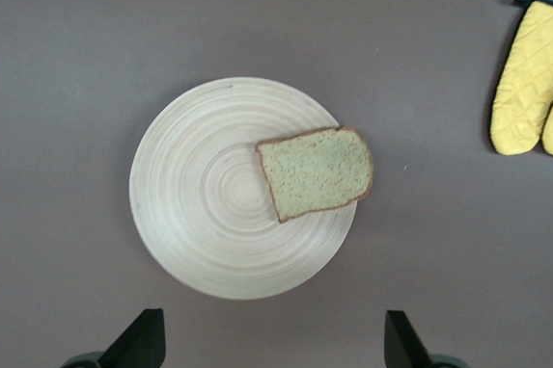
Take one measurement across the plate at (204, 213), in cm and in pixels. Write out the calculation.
Actual size ≈ 30.0 cm
Edge pixels: (214, 80), (264, 296)
Size in the image = √((264 − 214)² + (296 − 80)²) = 222 px
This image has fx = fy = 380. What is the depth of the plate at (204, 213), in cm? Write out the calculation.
Distance = focal length × actual size / size in the image = 380 × 30.0 / 222 = 51.4 cm
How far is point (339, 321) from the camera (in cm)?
60.8
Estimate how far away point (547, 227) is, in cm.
64.9
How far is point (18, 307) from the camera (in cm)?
50.7
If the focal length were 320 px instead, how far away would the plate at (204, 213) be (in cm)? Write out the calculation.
Distance = focal length × actual size / size in the image = 320 × 30.0 / 222 = 43.2 cm
